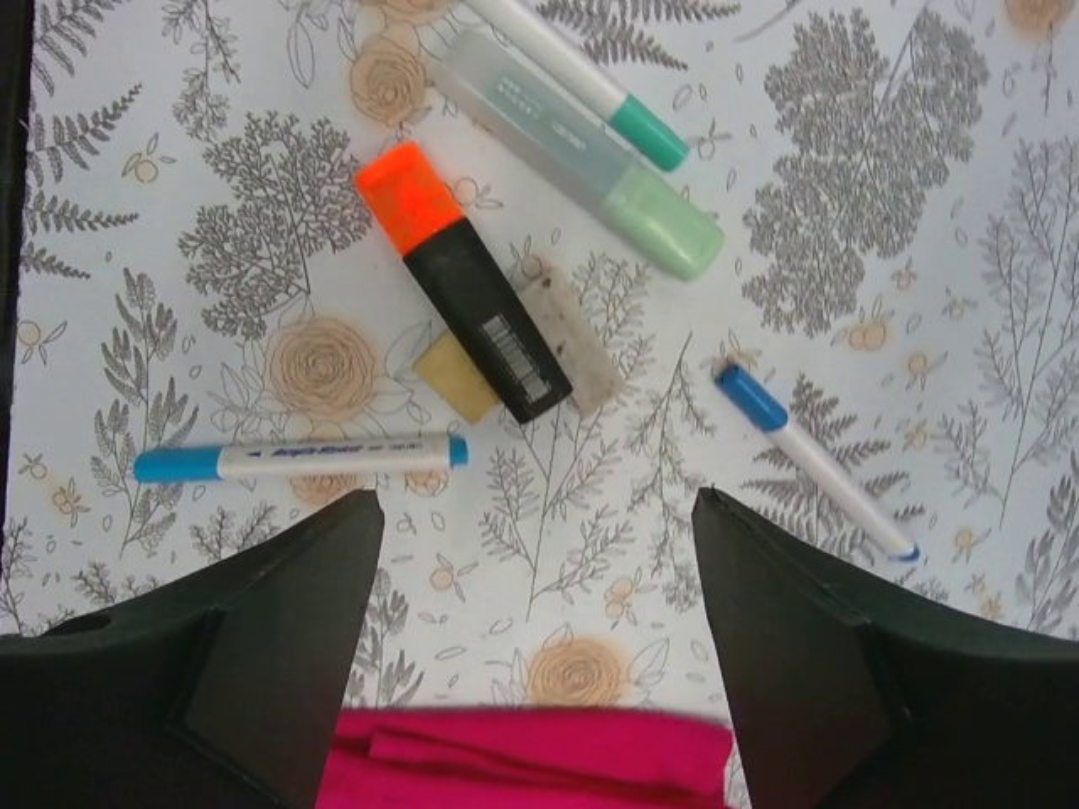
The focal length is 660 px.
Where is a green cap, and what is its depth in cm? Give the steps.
Pixel: (634, 122)
Opposite edges: (619, 108), (682, 162)
Span in pixels = sqrt((682 - 619)**2 + (162 - 108)**2) = 83 px
Physical span ~ 3.0 cm
Distance from the camera = focal length * physical span / span in pixels = 660 * 3.0 / 83 = 23.9 cm
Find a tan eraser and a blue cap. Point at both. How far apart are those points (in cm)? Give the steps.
Tan eraser: pixel (548, 299), depth ~ 24.3 cm
Blue cap: pixel (162, 464), depth ~ 24.3 cm
Difference in the image plane ~ 15.5 cm
Depth difference = 24.3 - 24.3 = 0.0 cm
Total distance = sqrt(difference in the image plane**2 + depth difference**2) = sqrt(15.5**2 + 0.0**2) = 15.5 cm
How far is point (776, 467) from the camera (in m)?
0.28
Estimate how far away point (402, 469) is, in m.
0.25
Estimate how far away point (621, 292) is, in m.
0.26
